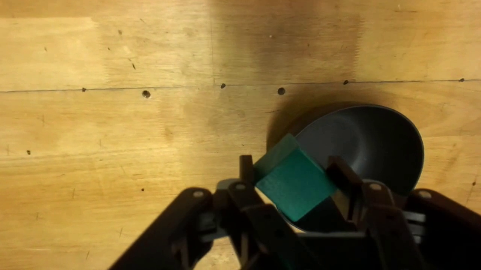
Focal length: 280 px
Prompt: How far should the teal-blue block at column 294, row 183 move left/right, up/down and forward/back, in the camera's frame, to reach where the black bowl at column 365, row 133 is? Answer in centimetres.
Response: right: 12.4cm, then up: 2.9cm, then forward: 19.2cm

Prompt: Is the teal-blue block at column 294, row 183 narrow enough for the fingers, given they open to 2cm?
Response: no

